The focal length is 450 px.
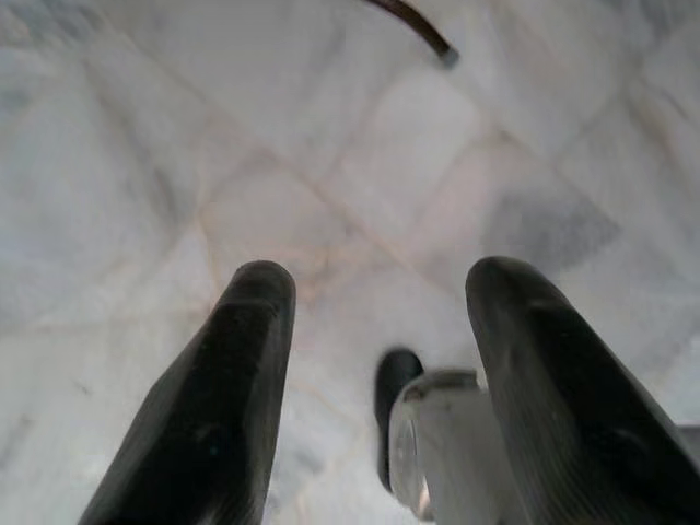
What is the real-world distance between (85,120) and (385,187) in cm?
43.5

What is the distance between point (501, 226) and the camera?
0.622 m

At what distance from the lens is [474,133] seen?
632 millimetres

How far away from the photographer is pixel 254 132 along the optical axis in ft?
2.054

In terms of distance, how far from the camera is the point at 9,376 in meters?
0.594

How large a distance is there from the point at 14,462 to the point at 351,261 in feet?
1.716

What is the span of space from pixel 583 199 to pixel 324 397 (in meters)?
0.460

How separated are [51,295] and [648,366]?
832 millimetres

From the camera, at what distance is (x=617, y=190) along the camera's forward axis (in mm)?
632

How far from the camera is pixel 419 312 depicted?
2.003 ft

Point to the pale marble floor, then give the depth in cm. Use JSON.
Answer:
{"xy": [275, 164], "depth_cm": 62.3}

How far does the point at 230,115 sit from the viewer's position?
62.7 centimetres

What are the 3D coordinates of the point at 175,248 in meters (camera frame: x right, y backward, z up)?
(-0.246, -0.611, 0.019)

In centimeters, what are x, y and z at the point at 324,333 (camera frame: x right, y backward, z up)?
(-4.0, -60.6, -9.6)

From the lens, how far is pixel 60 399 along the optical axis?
1.950 ft
